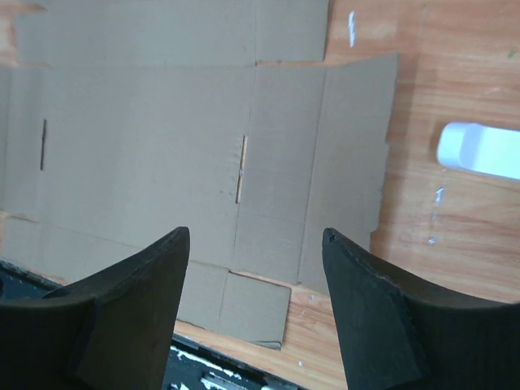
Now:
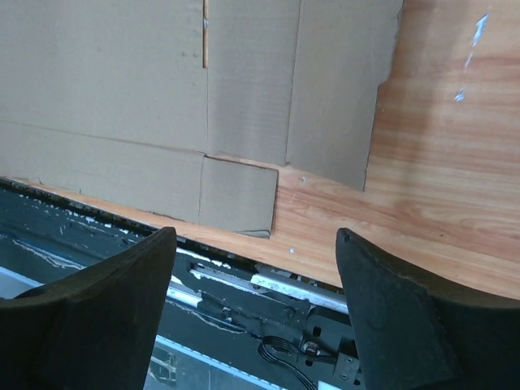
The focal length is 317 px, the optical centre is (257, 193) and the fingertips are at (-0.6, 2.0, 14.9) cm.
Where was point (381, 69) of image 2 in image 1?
[372, 222]
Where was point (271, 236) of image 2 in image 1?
[282, 348]
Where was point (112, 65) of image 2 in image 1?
[162, 193]
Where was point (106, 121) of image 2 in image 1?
[148, 235]
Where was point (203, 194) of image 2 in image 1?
[224, 304]
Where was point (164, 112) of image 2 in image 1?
[199, 233]
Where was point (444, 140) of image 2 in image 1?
[423, 273]
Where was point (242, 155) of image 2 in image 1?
[261, 273]
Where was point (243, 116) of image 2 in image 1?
[264, 242]
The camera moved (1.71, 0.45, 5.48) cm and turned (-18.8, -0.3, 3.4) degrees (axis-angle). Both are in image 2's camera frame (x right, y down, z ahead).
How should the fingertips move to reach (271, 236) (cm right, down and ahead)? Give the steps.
Match in image 1: (282, 348)
Lens distortion: small
With the camera's turn undone = (282, 348) rotated by (18.8, 0.3, -3.4) degrees = (287, 232)
Shift in x = 287 - 271 = 16 px
Pixels from centre = 287 - 257 = 30 px
Depth = (focal length * move right - pixels from centre * move ahead) / shift = (317 * 1.71 - 30 * 5.48) / 16 = (542.07 - 164.4) / 16 = 377.67 / 16 = 23.6 cm
Right of the camera = (x - centre x) * depth / focal length = (271 - 257) * 23.6 / 317 = 1.0 cm
Down from the camera = (y - centre y) * depth / focal length = (236 - 193) * 23.6 / 317 = 3.2 cm
From the fingertips = (right, down, depth) - fingertips = (1.0, 3.2, 23.6) - (-0.6, 2.0, 14.9) = (1.6, 1.2, 8.7) cm
Is that point where the fingertips would close? no
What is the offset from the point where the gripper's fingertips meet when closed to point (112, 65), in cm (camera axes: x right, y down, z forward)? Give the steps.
Match in image 1: (162, 193)
Lens distortion: small
With the camera's turn undone = (162, 193) rotated by (18.8, 0.3, -3.4) degrees = (156, 91)
Shift in x = 156 - 112 = 44 px
Pixels from centre = 156 - 257 = -101 px
Depth = (focal length * move right - pixels from centre * move ahead) / shift = (317 * 1.71 - (-101) * 5.48) / 44 = (542.07 - (-553.48)) / 44 = 1095.55 / 44 = 24.9 cm
Right of the camera: about -11.6 cm
Down from the camera: about -10.2 cm
From the fingertips = (right, down, depth) - fingertips = (-11.6, -10.2, 24.9) - (-0.6, 2.0, 14.9) = (-11.0, -12.2, 10.0) cm
Is that point where the fingertips would close? no
